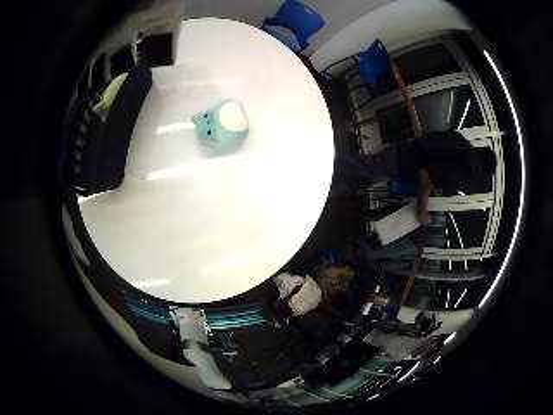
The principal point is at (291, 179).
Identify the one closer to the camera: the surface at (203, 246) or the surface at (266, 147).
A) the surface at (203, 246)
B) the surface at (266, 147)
A) the surface at (203, 246)
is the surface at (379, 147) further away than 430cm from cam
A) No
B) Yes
A) No
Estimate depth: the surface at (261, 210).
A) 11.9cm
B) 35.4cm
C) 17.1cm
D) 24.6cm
B) 35.4cm
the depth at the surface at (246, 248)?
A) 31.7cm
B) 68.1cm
A) 31.7cm
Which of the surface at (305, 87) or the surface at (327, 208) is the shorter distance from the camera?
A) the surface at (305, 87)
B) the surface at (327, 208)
A) the surface at (305, 87)
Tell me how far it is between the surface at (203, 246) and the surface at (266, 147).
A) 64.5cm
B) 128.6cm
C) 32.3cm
C) 32.3cm
